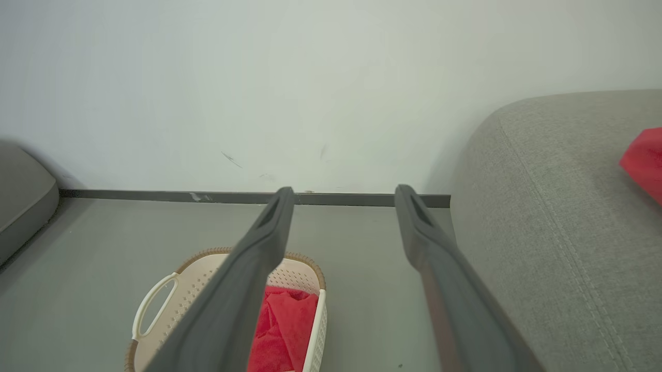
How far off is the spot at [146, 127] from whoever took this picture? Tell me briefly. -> The estimated depth of the spot at [146, 127] from the camera is 64.1cm.
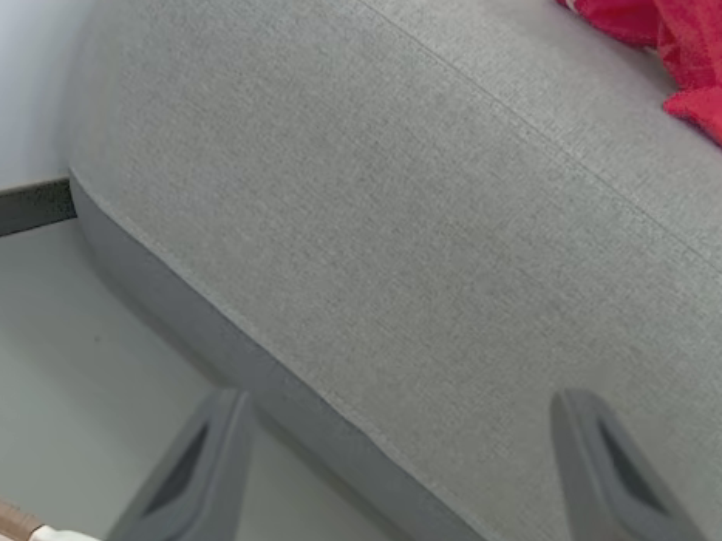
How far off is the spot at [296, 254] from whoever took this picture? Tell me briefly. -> The estimated depth of the spot at [296, 254] from the camera is 46.7cm.
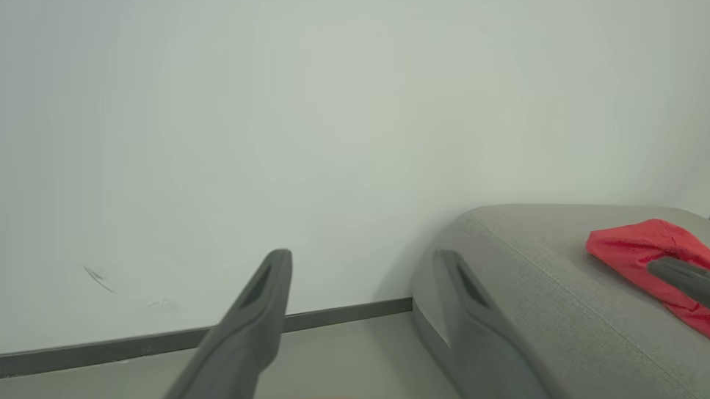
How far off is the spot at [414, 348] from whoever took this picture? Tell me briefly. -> The estimated depth of the spot at [414, 348] from the camera is 75.4cm.
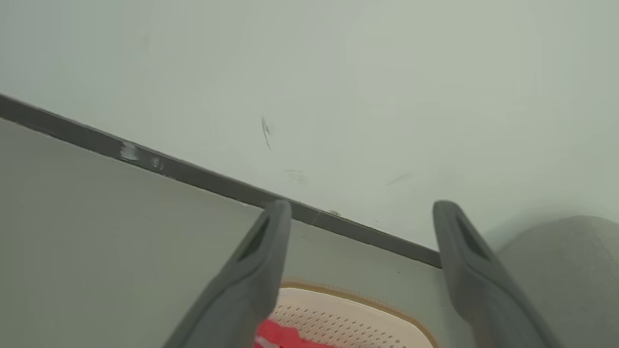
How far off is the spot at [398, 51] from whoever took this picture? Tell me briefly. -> The estimated depth of the spot at [398, 51] from the camera is 50.2cm.
